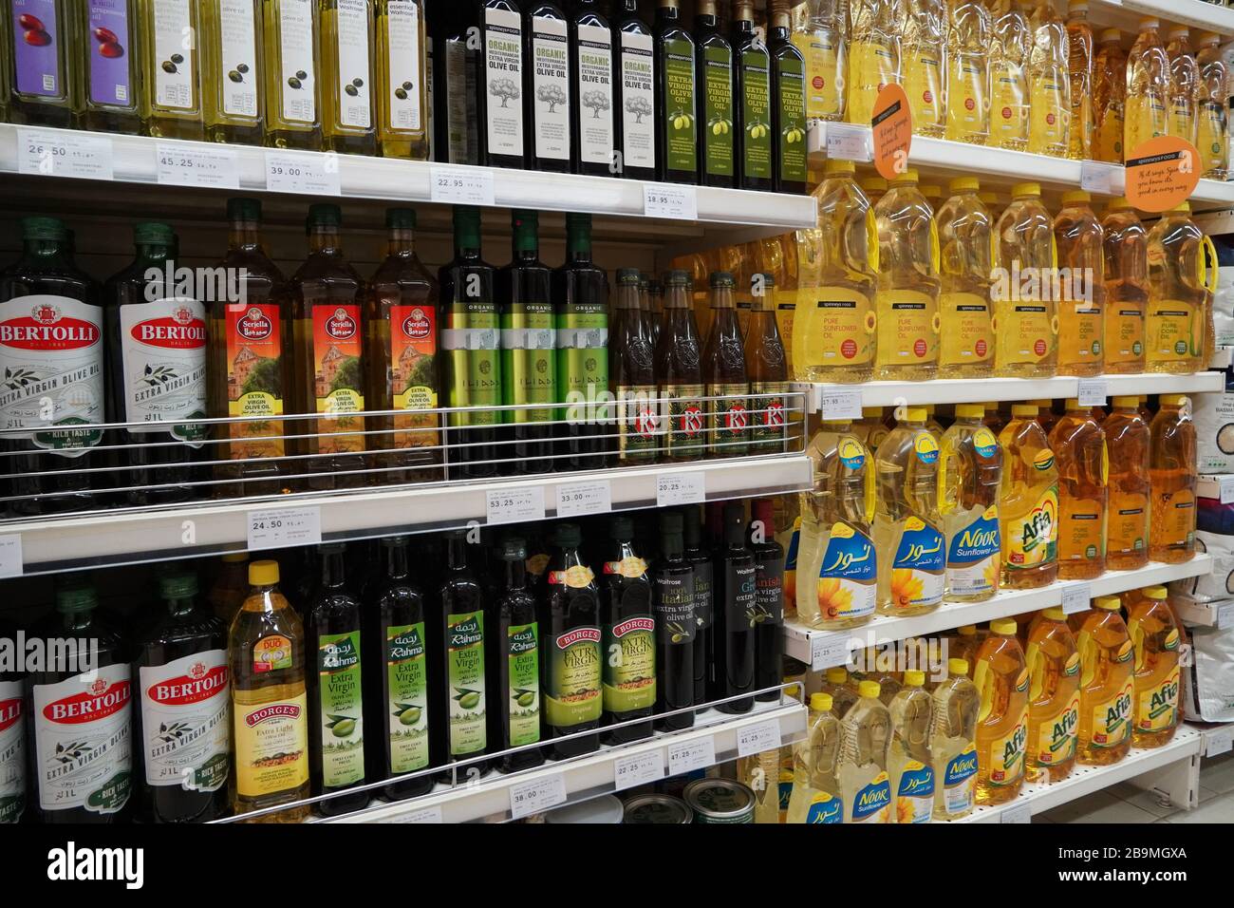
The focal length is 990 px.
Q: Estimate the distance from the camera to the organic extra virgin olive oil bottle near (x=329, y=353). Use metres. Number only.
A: 1.02
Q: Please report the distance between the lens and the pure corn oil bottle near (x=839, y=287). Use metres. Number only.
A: 1.31
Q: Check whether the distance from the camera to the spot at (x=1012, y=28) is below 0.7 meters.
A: Nope
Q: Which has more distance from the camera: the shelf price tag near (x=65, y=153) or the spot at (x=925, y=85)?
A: spot at (x=925, y=85)
